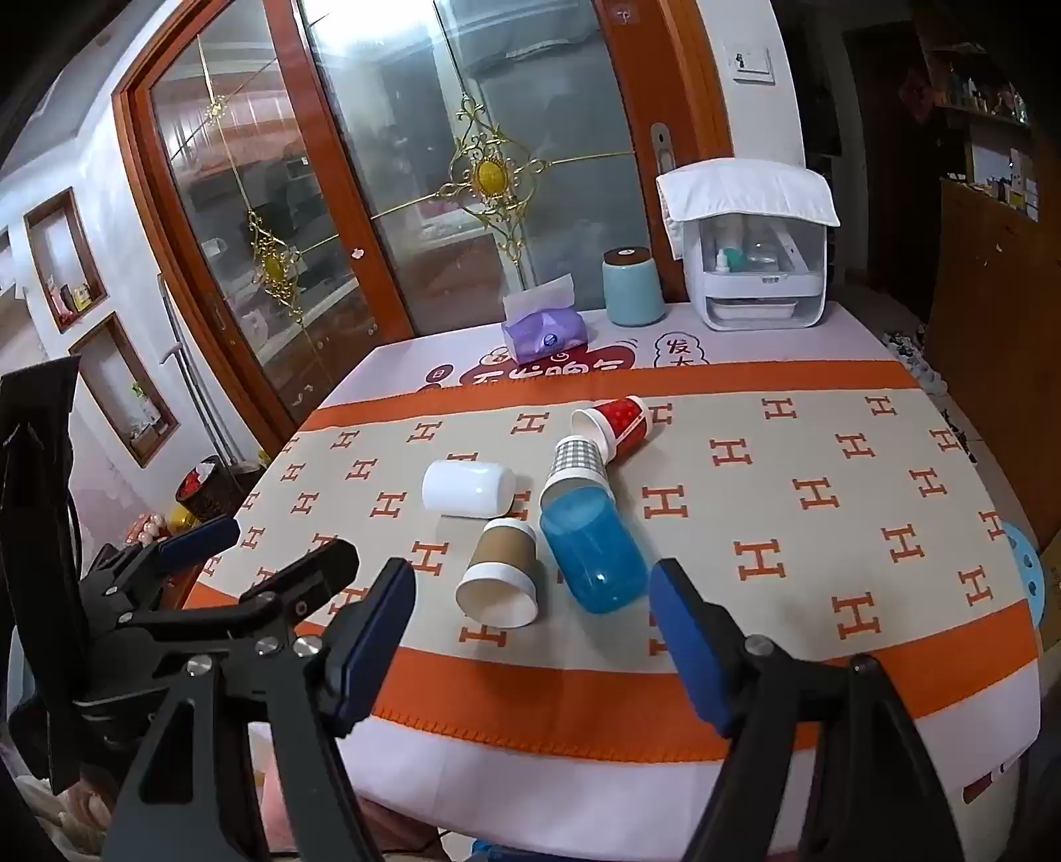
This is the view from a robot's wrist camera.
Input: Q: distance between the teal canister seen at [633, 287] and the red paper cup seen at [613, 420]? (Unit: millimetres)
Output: 360 millimetres
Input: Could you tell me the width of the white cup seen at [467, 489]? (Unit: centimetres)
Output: 6.4 centimetres
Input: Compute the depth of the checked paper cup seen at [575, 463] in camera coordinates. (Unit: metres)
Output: 0.397 metres
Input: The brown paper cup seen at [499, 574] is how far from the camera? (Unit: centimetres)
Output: 31.6 centimetres
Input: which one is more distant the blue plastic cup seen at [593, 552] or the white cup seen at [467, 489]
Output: the white cup
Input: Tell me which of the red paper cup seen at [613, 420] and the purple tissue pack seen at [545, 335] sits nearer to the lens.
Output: the red paper cup
